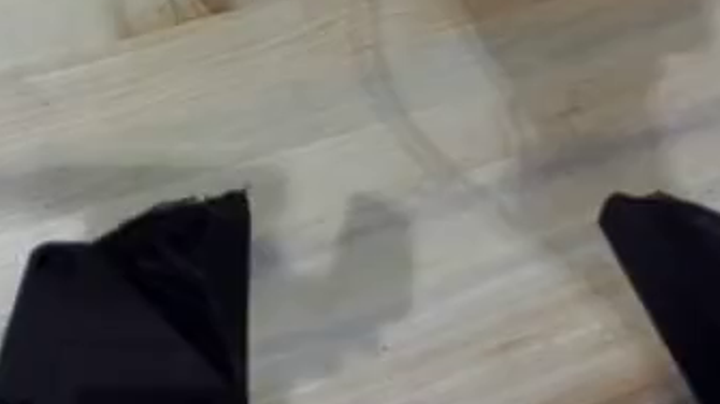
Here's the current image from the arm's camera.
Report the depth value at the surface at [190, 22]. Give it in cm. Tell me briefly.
Around 46.2cm.
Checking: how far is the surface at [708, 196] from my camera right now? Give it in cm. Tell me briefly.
56.2cm, roughly.
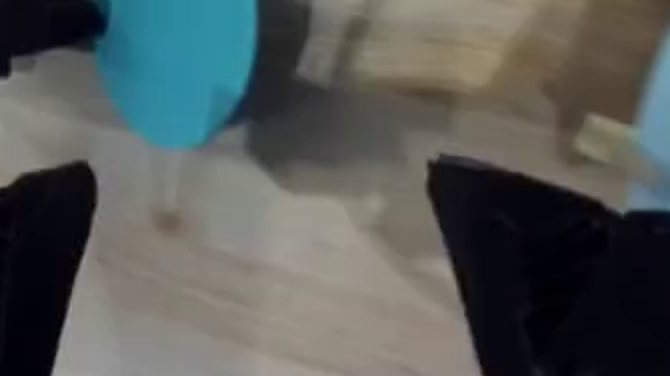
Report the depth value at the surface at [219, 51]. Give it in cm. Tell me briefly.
Around 31.9cm.
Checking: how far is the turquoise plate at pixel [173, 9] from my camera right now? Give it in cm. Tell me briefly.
32.1cm, roughly.
